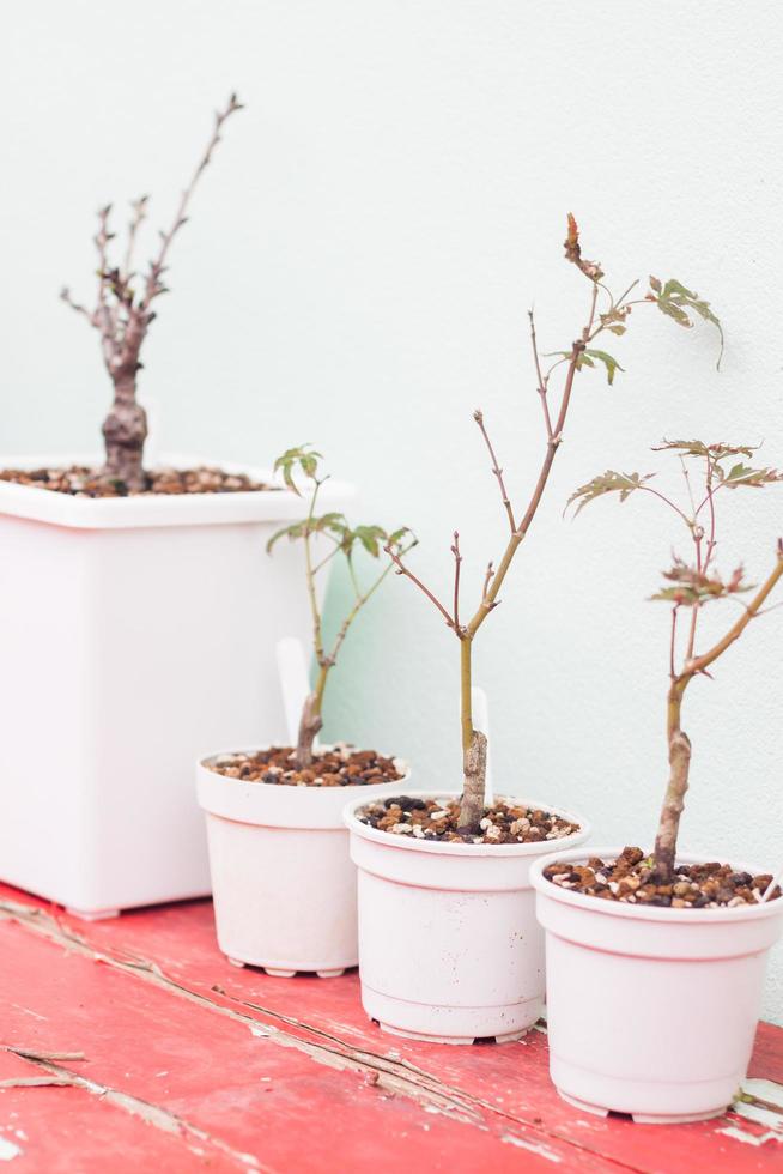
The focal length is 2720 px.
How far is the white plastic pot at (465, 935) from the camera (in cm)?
105.7
